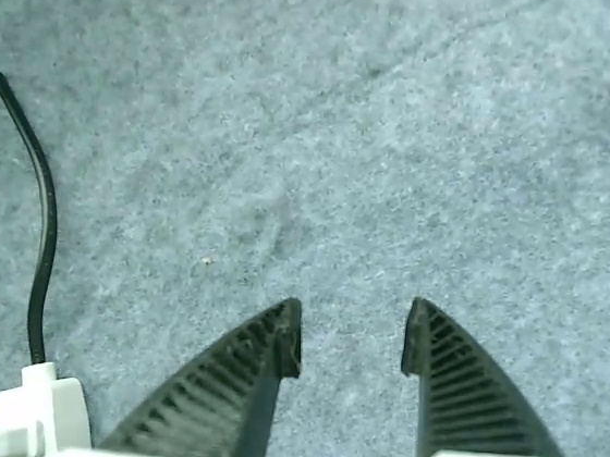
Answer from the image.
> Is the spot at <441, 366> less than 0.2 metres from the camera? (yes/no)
Yes.
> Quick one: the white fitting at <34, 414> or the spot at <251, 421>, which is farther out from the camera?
The white fitting at <34, 414> is farther.
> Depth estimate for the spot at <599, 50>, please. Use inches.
The camera is 7.2 inches from the spot at <599, 50>.
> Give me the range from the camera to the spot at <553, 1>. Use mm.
187 millimetres, roughly.
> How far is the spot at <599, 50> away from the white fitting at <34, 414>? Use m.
The distance is about 0.250 metres.
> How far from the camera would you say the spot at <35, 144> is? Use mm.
About 213 millimetres.
